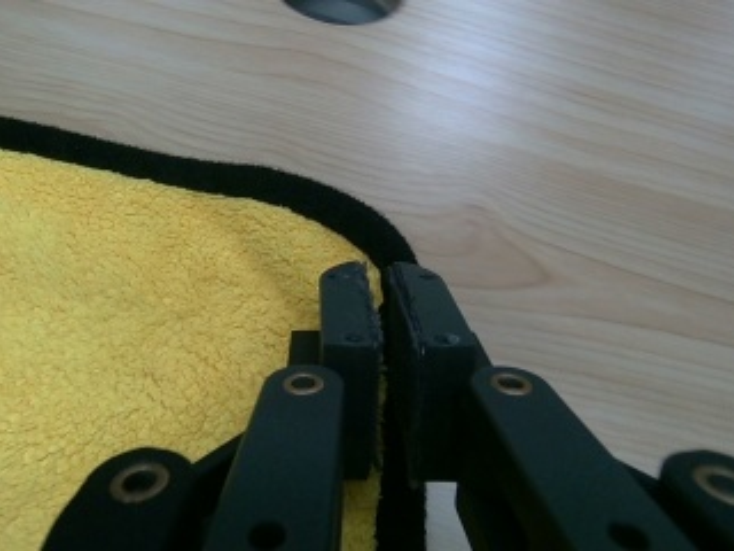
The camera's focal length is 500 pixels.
I'd like to know the distance between the point at (237, 47) and the cloth located at (58, 345). Answer in cm.
Answer:
11.2
How far is the point at (189, 65) beyond the cloth located at (58, 345) as seen from the camera? Answer in cm.
Answer:
6.3
If you measured from the camera, would the point at (455, 37) or the point at (21, 249) be closer?
Answer:
point at (21, 249)
